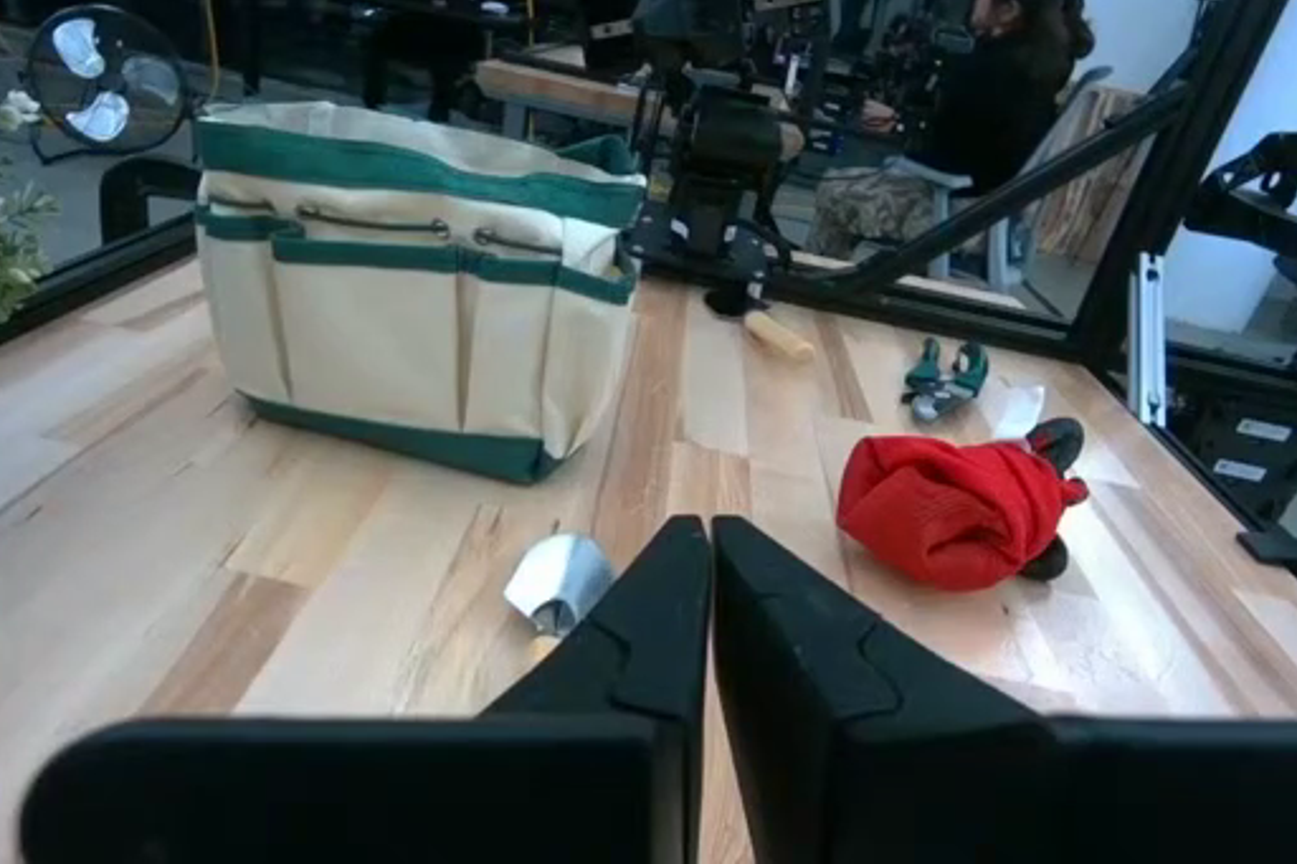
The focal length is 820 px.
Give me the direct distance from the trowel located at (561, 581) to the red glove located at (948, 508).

~18.4cm.

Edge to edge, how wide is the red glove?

~6.6cm.

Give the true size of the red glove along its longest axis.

~10.5cm.

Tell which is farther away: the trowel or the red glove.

The red glove.

